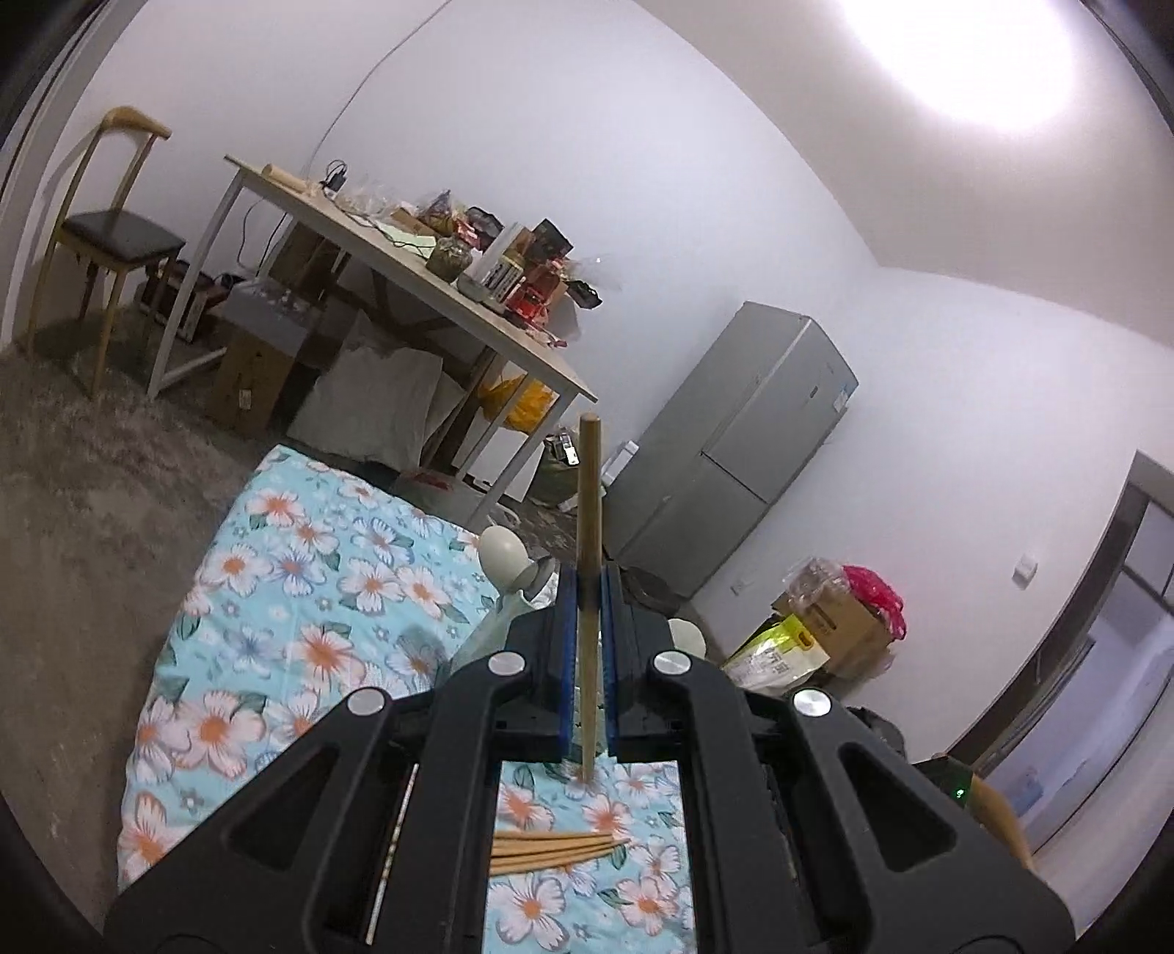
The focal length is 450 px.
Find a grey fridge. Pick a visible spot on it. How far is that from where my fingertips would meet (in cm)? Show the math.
Where the fingertips would meet: pixel (589, 584), depth ≈ 13.1 cm
Grey fridge: pixel (772, 385), depth ≈ 205.7 cm
Forward = object depth - fingertip depth = 205.7 - 13.1 = 192.6 cm
Right of the fingertips ≈ 88.7 cm
Down from the fingertips ≈ -43.0 cm
Distance = √(forward² + right² + down²) = √(192.6² + 88.7² + (-43.0)²) = 216.4 cm
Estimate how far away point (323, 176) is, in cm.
167.8
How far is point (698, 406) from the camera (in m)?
2.370
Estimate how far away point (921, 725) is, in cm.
122.8
